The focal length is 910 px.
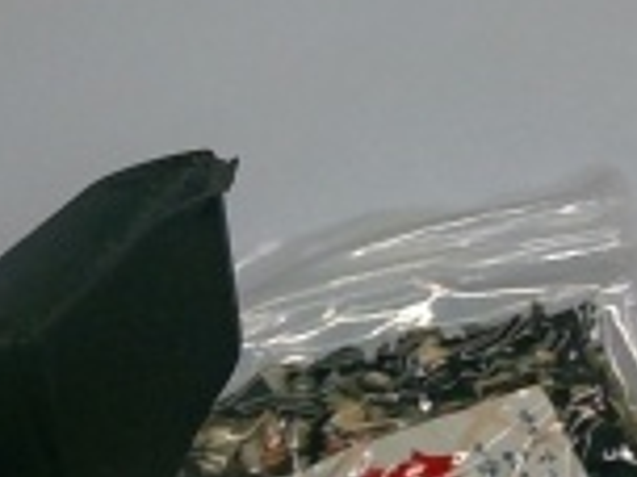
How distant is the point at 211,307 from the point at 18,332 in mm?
26

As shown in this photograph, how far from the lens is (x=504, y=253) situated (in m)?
0.261

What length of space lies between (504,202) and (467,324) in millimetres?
53

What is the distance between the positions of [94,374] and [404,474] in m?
0.151

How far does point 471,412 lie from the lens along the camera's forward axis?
0.225 m

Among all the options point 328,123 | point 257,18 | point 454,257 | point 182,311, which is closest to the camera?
point 182,311

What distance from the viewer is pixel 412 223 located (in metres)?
0.275

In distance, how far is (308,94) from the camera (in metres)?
0.316

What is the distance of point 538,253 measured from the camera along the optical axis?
0.260 m

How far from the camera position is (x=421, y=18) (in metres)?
0.337

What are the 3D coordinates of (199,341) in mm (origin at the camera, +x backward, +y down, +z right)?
(-93, 10, -11)

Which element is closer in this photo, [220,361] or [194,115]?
[220,361]

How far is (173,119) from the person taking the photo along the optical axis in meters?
0.312

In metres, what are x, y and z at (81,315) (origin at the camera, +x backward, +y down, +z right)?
(-0.075, 0.006, -0.017)

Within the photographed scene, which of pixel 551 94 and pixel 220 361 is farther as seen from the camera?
pixel 551 94

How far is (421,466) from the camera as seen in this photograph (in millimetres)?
217

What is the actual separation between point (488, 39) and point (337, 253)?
0.368 feet

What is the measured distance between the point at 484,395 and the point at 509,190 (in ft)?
0.266

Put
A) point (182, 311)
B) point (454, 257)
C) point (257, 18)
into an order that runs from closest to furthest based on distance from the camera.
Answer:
point (182, 311), point (454, 257), point (257, 18)

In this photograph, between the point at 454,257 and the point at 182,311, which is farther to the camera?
the point at 454,257

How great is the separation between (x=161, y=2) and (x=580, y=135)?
159mm

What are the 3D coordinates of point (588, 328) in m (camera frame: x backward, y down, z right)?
(-0.240, 0.025, 0.073)

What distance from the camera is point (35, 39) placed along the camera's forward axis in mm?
339
